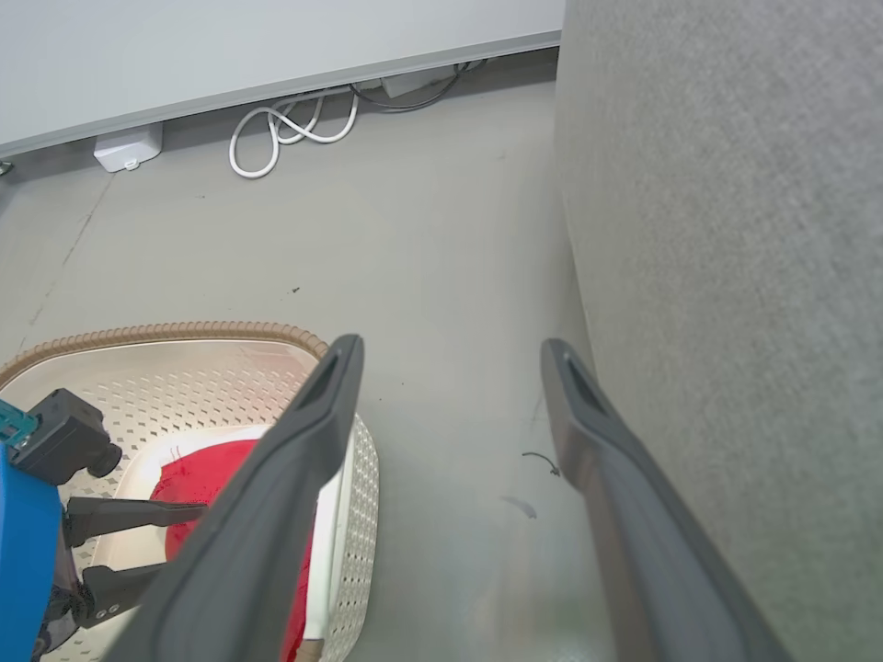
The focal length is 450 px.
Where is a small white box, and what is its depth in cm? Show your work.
Location: (129, 148)
Opposite edges: (95, 156), (161, 142)
Span in the image = √((161 − 95)² + (156 − 142)²) = 67 px
True span ≈ 9.9 cm
Distance = focal length × true span / span in the image = 450 × 9.9 / 67 = 66.5 cm
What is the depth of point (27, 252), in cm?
62.6
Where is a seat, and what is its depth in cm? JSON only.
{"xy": [790, 277], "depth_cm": 10.6}
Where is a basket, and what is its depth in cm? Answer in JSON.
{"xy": [165, 333], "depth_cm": 30.6}
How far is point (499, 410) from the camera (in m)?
0.410
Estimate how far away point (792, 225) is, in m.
0.106
